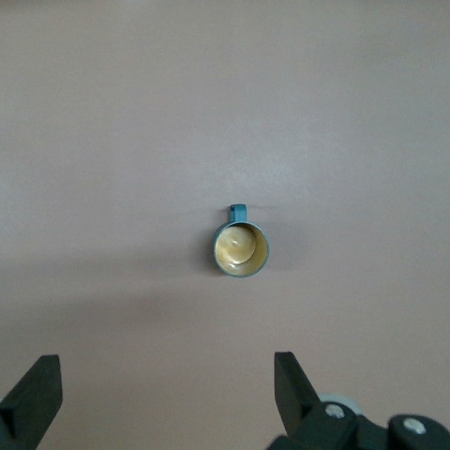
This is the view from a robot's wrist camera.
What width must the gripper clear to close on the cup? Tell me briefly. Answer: About 8.9 centimeters, judging by the image.
